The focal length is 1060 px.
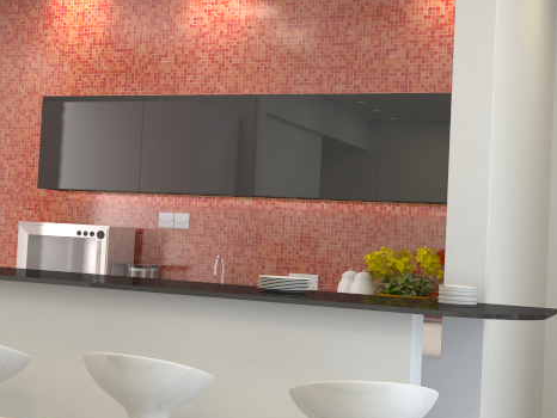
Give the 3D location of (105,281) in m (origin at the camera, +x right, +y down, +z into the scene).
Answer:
(-0.68, 0.29, 4.14)

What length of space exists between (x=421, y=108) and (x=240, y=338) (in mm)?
3017

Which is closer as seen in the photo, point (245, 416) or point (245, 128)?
point (245, 416)

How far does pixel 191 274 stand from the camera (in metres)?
7.33

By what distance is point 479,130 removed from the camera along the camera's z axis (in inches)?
168

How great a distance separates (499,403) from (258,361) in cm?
136

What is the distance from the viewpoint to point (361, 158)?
6618mm

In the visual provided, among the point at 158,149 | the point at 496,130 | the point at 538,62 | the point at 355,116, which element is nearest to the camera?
the point at 496,130

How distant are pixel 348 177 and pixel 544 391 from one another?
172cm

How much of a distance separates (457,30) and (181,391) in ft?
6.13

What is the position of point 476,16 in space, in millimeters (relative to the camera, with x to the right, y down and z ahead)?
(776, -765, 4294)

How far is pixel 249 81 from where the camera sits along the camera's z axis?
7.26m

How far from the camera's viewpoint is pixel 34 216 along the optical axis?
306 inches

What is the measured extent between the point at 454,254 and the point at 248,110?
286 cm

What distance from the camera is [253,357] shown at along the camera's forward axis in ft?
12.7

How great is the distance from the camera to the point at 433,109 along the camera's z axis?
6.49m

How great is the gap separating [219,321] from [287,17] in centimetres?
371

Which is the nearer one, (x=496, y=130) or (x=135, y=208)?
(x=496, y=130)

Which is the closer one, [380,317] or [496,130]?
[380,317]

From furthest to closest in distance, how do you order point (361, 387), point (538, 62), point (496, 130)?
point (538, 62)
point (496, 130)
point (361, 387)

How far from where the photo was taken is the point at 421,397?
10.5 ft

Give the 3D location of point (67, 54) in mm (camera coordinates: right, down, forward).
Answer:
(-1564, -1152, 7733)

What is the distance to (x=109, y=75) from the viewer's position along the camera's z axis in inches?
300
